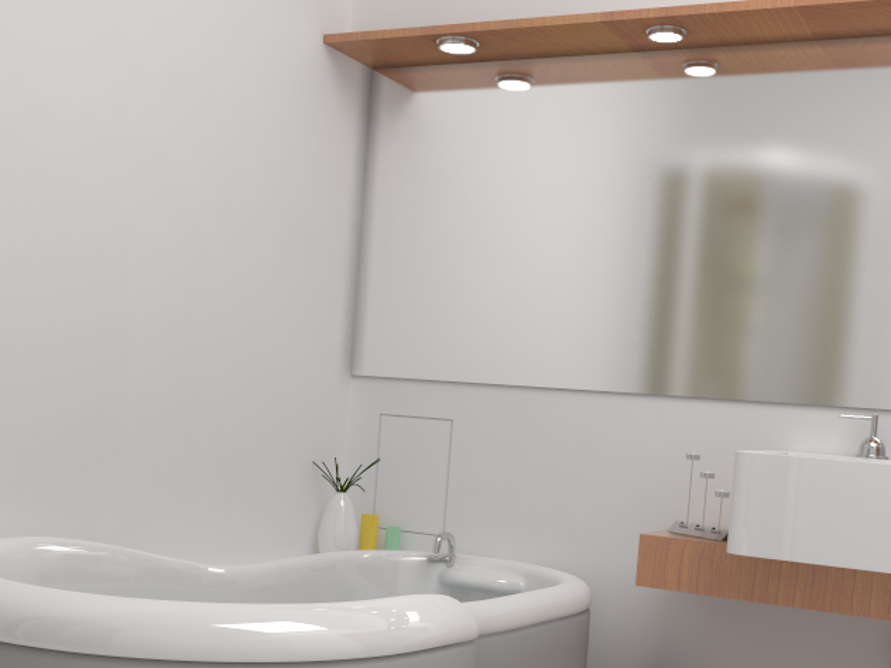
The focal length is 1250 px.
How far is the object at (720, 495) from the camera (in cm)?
299.1
